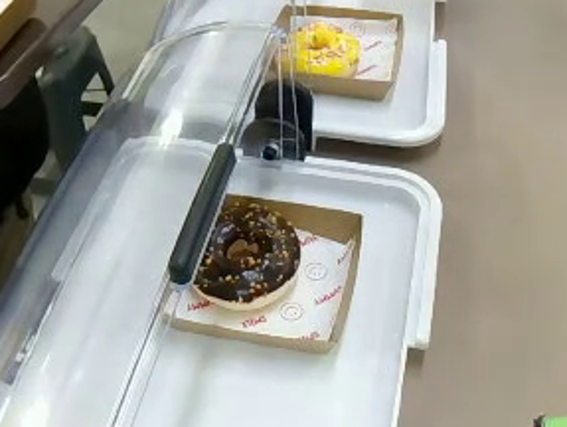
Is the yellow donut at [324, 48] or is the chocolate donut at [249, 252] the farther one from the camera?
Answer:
That's the yellow donut.
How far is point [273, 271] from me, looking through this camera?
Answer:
Its depth is about 54.9 cm.
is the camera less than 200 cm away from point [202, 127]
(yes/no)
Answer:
yes
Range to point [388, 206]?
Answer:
About 62.2 cm from the camera.
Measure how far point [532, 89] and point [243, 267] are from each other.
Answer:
About 41.3 cm, straight-line.
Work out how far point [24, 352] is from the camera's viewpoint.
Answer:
The depth is 51.3 cm.
